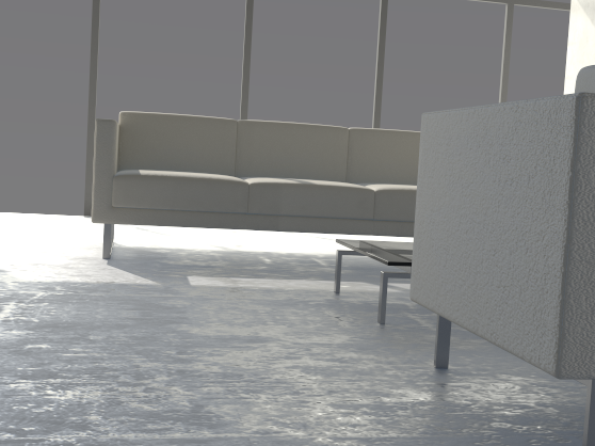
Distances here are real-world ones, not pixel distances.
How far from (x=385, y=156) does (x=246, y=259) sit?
0.98 metres

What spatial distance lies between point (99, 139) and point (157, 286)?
964mm

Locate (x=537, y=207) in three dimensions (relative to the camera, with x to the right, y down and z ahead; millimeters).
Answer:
(391, -25, 1517)

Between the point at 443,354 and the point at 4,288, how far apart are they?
61.2 inches

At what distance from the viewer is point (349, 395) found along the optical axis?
190cm

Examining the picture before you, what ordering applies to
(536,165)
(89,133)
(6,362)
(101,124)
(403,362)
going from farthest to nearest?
(89,133)
(101,124)
(403,362)
(6,362)
(536,165)

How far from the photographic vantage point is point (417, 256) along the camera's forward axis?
2151 millimetres

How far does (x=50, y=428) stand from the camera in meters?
1.58

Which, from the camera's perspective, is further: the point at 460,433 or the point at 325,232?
the point at 325,232

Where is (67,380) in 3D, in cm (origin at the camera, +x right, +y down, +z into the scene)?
(-46, 31, 191)

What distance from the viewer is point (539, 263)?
1503 mm

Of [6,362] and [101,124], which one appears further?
[101,124]

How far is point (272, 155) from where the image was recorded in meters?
4.74

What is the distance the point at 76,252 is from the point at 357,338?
2.09 m

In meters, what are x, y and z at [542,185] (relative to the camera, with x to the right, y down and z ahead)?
(0.39, -0.06, 1.51)

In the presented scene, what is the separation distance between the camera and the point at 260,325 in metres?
2.65

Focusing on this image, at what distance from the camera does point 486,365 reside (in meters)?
2.26

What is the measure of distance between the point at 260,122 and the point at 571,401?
3.02 meters

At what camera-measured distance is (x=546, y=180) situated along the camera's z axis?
58.7 inches

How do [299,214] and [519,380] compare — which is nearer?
[519,380]

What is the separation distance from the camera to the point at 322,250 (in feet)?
16.6

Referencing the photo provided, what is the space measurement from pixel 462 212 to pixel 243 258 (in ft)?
8.53

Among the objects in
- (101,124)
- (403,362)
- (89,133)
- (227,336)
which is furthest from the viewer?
(89,133)
